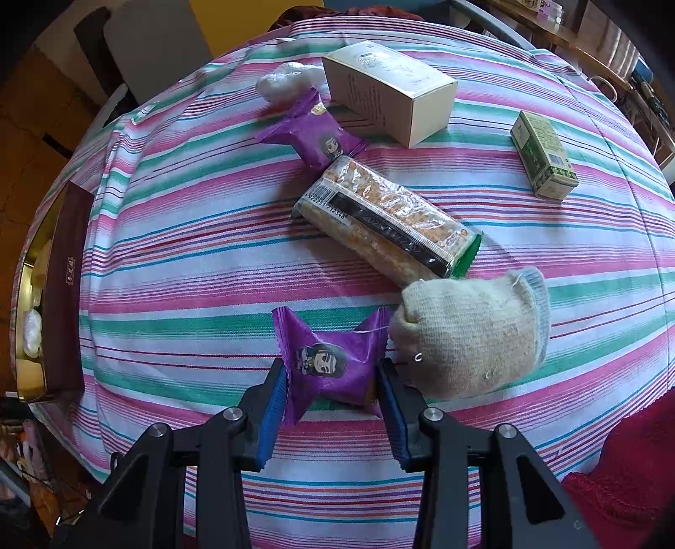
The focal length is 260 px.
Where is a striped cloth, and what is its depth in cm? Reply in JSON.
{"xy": [193, 248], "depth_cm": 17.2}
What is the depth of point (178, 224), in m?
0.181
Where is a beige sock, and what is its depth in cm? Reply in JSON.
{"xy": [474, 334], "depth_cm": 8.9}
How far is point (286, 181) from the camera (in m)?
0.174
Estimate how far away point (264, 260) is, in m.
0.161
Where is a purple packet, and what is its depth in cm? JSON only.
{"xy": [329, 365], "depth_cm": 10.5}
